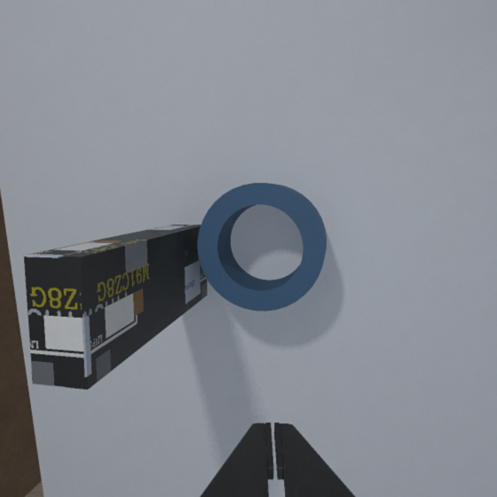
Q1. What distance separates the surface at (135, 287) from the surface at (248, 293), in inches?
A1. 5.0 in

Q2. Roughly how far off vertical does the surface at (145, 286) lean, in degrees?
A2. 0 degrees

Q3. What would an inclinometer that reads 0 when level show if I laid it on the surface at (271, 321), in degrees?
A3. 0 degrees

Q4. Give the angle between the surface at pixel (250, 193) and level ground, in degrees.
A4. 0 degrees

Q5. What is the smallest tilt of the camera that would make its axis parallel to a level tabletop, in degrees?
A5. 76 degrees

